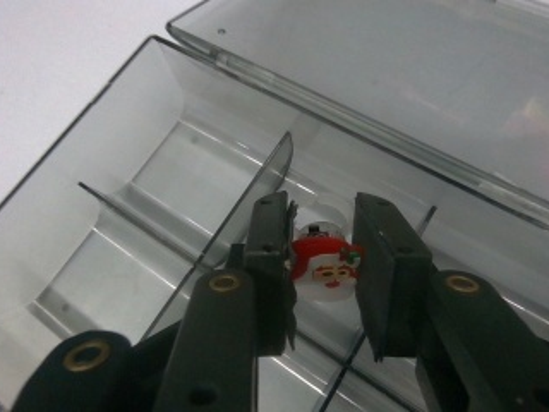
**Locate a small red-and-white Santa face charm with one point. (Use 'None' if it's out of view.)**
(x=325, y=265)

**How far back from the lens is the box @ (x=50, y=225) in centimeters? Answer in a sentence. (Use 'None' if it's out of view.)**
The depth is 14.6 cm.

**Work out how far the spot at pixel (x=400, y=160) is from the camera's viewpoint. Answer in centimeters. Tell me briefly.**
About 11.6 cm.

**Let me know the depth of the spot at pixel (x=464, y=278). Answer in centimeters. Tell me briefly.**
Estimated at 6.9 cm.

